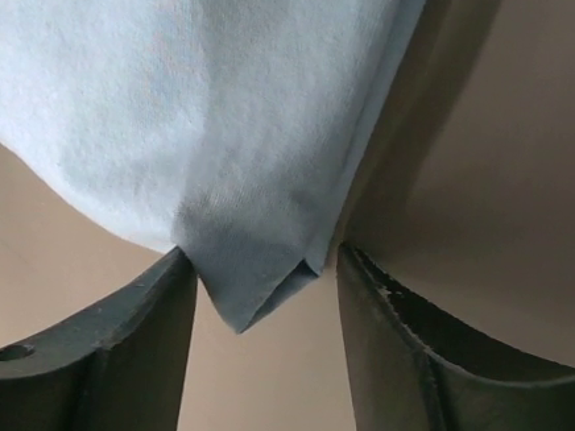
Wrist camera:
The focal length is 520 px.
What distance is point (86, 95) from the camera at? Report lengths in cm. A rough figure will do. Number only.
14
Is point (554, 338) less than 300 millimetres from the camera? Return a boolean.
True
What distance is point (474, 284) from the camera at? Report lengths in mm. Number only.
131
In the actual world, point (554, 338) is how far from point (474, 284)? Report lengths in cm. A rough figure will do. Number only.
2
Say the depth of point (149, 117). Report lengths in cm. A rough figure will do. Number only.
13
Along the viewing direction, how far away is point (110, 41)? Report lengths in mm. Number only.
129
